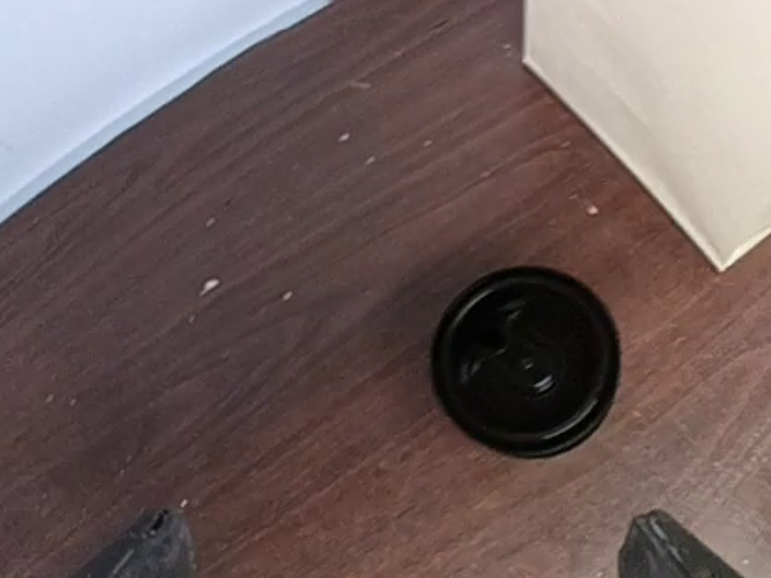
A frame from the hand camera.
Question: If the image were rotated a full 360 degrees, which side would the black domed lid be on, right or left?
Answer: right

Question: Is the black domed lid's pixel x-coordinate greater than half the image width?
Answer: yes

